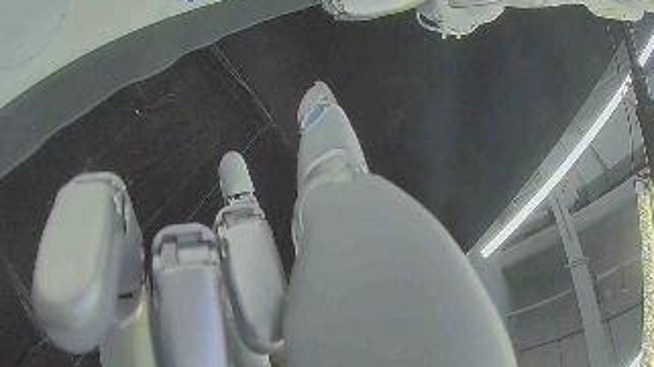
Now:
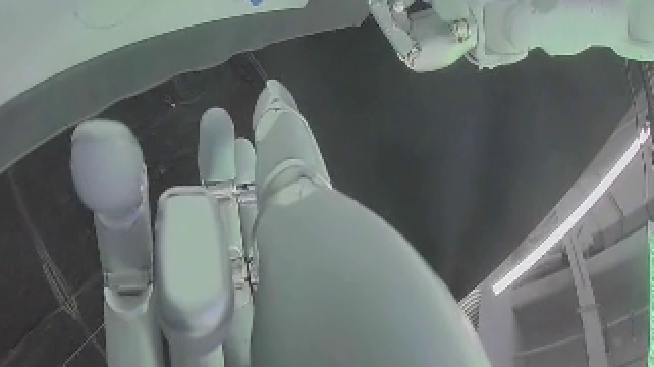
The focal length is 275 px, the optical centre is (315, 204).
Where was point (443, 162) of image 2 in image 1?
[420, 134]
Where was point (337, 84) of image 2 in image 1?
[305, 67]
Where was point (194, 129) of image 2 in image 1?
[161, 134]
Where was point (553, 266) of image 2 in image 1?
[539, 224]
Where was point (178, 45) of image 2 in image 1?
[112, 60]
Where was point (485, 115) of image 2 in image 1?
[461, 82]
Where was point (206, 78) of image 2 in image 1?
[169, 79]
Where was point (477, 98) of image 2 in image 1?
[452, 66]
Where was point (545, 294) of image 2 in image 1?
[532, 252]
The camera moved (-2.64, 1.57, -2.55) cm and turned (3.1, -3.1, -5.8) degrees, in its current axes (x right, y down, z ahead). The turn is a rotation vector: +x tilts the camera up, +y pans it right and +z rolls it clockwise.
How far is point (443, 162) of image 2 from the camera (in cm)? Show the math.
In image 1: (420, 134)
Lens distortion: too large to triangulate
Estimated depth ≈ 88.2 cm
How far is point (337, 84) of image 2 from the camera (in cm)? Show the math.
In image 1: (305, 67)
Lens distortion: too large to triangulate
Estimated depth ≈ 87.4 cm
